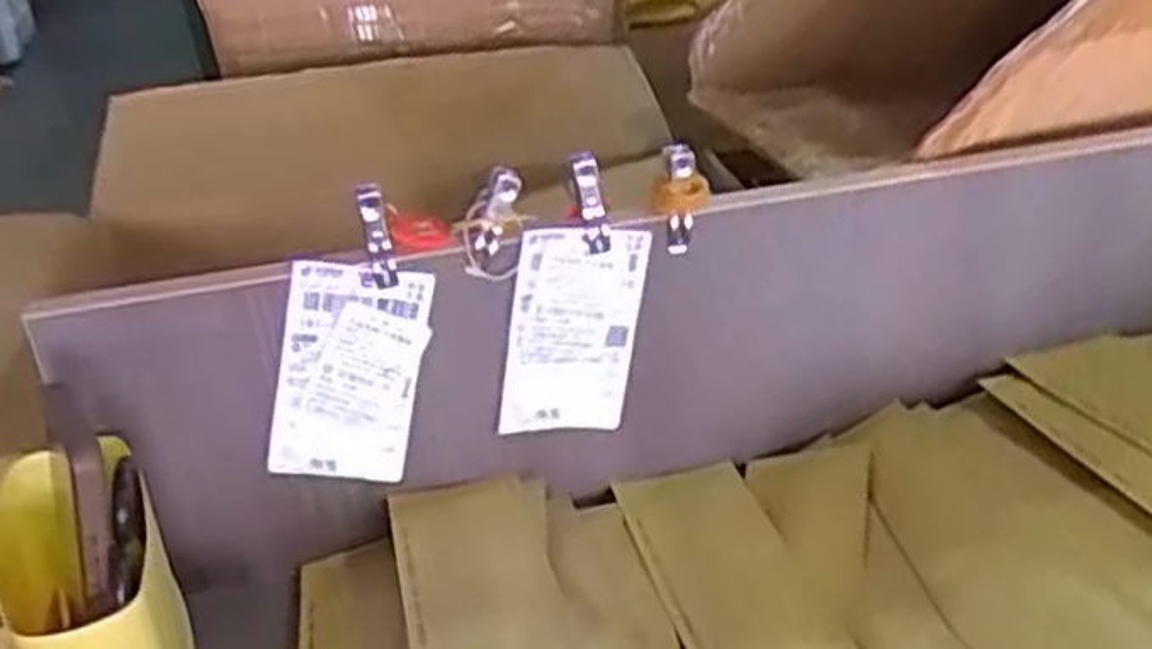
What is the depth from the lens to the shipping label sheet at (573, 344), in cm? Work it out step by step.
Edge pixels: (580, 227), (550, 430)
Physical span across the line of sight ~ 11.8 cm
Span in pixels = sqrt((580 - 550)**2 + (430 - 227)**2) = 205 px
Focal length ~ 1130 px
Distance = focal length * physical span / span in pixels = 1130 * 11.8 / 205 = 65.0 cm
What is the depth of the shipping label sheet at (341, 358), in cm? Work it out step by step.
Edge pixels: (366, 264), (338, 478)
Physical span across the line of sight ~ 12.0 cm
Span in pixels = sqrt((366 - 338)**2 + (478 - 264)**2) = 216 px
Distance = focal length * physical span / span in pixels = 1130 * 12.0 / 216 = 62.8 cm
